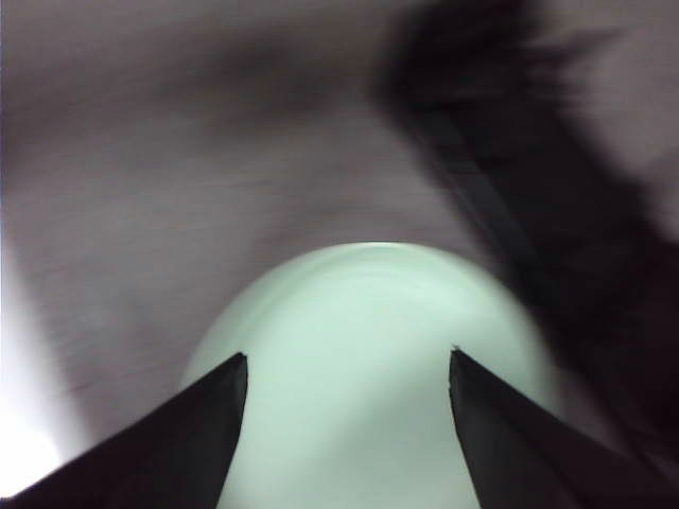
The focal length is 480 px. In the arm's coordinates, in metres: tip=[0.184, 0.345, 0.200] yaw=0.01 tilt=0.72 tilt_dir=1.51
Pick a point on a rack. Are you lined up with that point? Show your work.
Rack: at (530, 190)
Where the gripper would land if it went straight down: (327, 401)
Error right in the picture ≈ 0.134 m
Error up in the picture ≈ 0.139 m
Picture right, in the arm's axes = (cos(yaw), sin(yaw)) = (cos(0.01), sin(0.01)) = (1.000, 0.010)
Picture up, in the arm's axes = (-sin(yaw), cos(yaw)) = (-0.010, 1.000)
Move = error right × picture right + error up × picture up = 0.134 × (1.000, 0.010) + 0.139 × (-0.010, 1.000) = (0.133, 0.140) m
New position = tip + move = (0.184, 0.345) + (0.133, 0.140) = (0.317, 0.485) m
Distance to move = √(0.133² + 0.140²) = 0.193 m
Lined up (within 0.02 m)? 0.193 ≥ 0.02, so no
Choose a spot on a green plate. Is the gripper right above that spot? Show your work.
Green plate: at (362, 338)
Where the gripper would land if it went straight down: (327, 401)
Error right in the picture ≈ 0.020 m
Error up in the picture ≈ 0.037 m
Picture right, in the arm's axes = (cos(yaw), sin(yaw)) = (cos(0.01), sin(0.01)) = (1.000, 0.010)
Picture up, in the arm's axes = (-sin(yaw), cos(yaw)) = (-0.010, 1.000)
Move = error right × picture right + error up × picture up = 0.020 × (1.000, 0.010) + 0.037 × (-0.010, 1.000) = (0.020, 0.037) m
New position = tip + move = (0.184, 0.345) + (0.020, 0.037) = (0.204, 0.382) m
Distance to move = √(0.020² + 0.037²) = 0.042 m
Lined up (within 0.02 m)? 0.042 ≥ 0.02, so no
